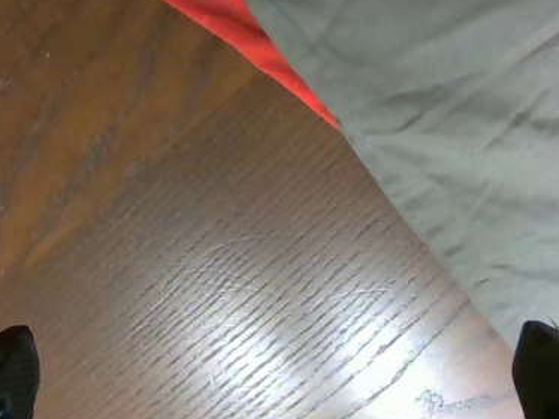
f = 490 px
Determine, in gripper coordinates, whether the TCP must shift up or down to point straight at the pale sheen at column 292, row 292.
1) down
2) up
1) down
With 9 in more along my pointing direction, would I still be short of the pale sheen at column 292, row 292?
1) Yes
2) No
2) No
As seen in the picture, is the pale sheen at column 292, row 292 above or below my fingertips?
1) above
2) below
1) above
